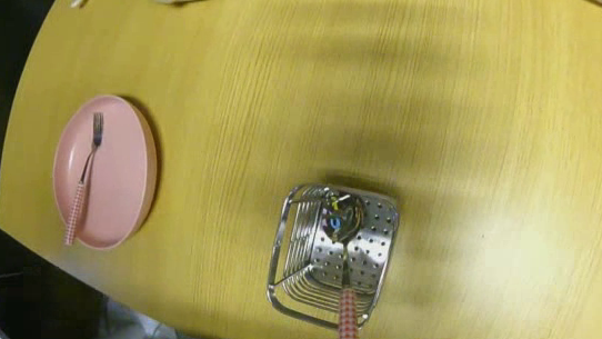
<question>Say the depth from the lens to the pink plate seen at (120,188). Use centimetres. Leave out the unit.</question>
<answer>39.9</answer>
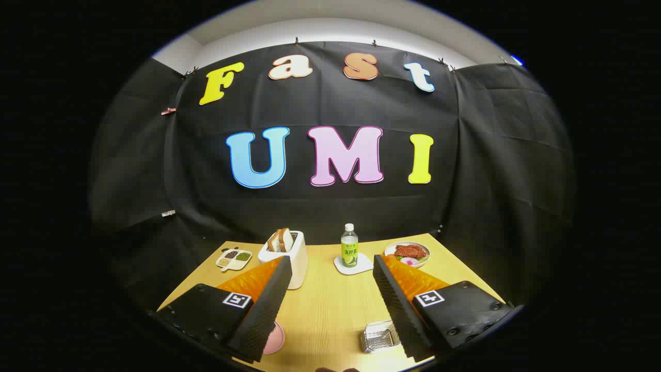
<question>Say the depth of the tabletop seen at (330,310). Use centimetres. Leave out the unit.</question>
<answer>37.4</answer>
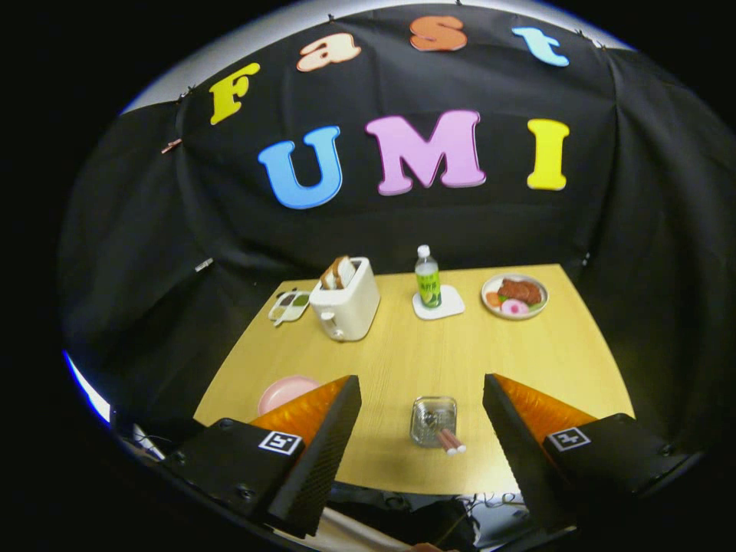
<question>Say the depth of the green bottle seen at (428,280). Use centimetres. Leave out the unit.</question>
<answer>62.3</answer>
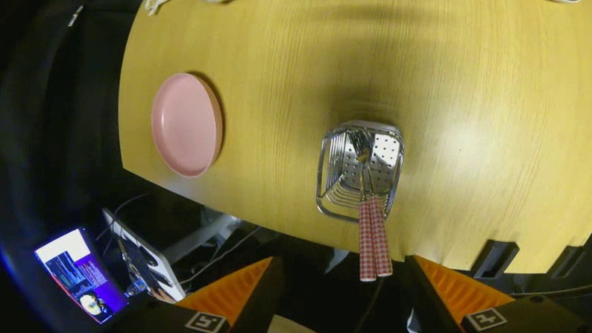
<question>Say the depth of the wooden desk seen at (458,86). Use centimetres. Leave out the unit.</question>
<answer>22.5</answer>
